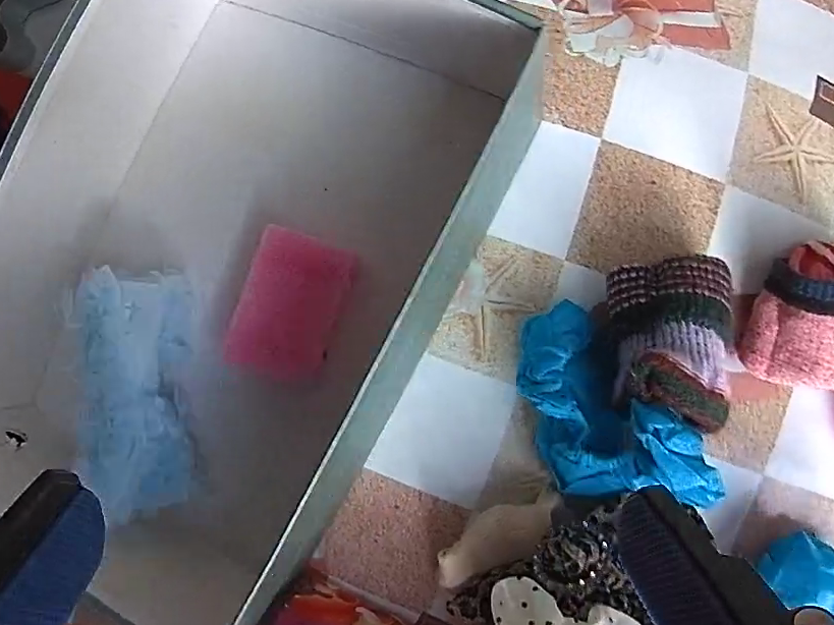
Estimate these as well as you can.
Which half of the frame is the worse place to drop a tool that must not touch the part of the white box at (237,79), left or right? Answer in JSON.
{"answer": "left"}
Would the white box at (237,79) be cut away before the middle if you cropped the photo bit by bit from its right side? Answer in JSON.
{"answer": "no"}
